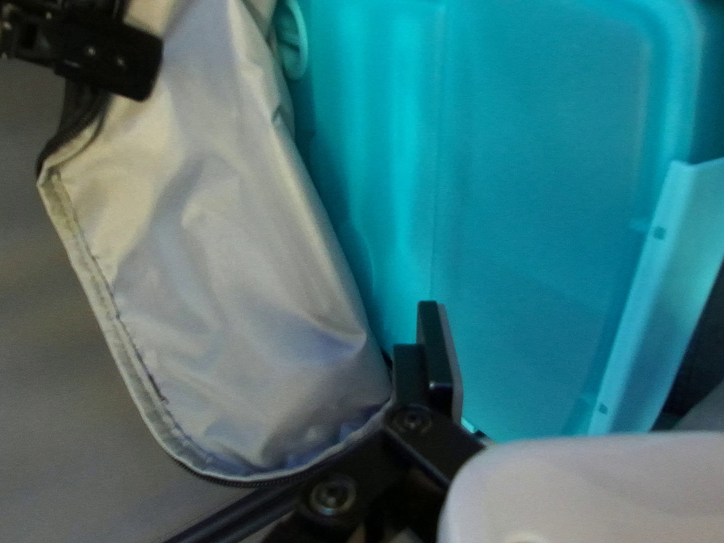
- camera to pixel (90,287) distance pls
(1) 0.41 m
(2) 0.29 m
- (2) 0.29 m
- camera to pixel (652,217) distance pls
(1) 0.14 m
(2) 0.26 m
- (1) 0.14 m
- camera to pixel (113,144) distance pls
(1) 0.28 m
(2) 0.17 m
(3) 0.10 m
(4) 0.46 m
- (1) 0.28 m
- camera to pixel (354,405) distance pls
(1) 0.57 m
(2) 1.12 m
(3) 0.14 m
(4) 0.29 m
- (4) 0.29 m
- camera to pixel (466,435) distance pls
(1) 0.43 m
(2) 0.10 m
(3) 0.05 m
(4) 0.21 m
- (2) 0.10 m
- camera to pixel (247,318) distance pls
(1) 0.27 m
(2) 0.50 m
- (1) 0.27 m
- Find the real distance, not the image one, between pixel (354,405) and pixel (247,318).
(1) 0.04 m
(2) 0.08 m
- (2) 0.08 m
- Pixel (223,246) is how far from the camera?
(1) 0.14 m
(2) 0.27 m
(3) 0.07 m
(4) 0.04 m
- (2) 0.27 m
